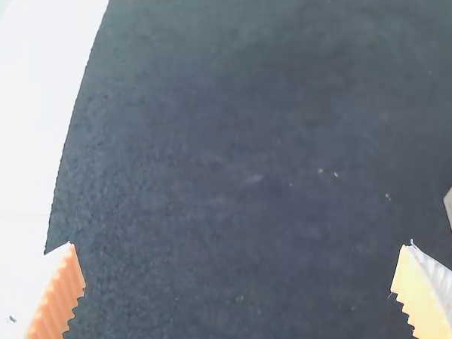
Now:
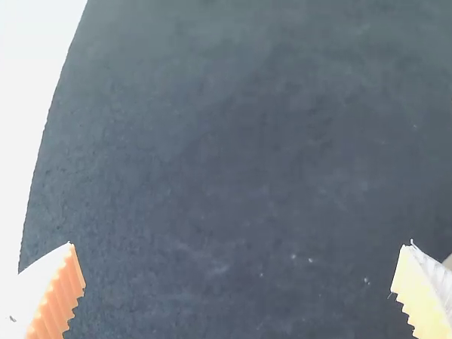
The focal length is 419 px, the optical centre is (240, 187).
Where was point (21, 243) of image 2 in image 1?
[60, 160]
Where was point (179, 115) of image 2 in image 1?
[215, 54]
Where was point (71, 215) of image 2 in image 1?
[112, 134]
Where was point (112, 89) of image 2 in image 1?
[152, 33]
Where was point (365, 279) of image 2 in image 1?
[386, 195]
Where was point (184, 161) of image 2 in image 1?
[220, 90]
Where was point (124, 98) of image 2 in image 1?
[163, 40]
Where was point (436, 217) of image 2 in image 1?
[448, 149]
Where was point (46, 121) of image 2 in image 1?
[88, 58]
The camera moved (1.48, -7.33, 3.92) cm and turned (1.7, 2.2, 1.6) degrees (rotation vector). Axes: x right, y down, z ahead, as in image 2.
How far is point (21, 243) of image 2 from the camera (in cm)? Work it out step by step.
Match in image 1: (60, 160)
Lens distortion: too large to triangulate
Estimated depth ≈ 39.7 cm
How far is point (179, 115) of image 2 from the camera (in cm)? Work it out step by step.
Match in image 1: (215, 54)
Lens distortion: too large to triangulate
Estimated depth ≈ 49.5 cm
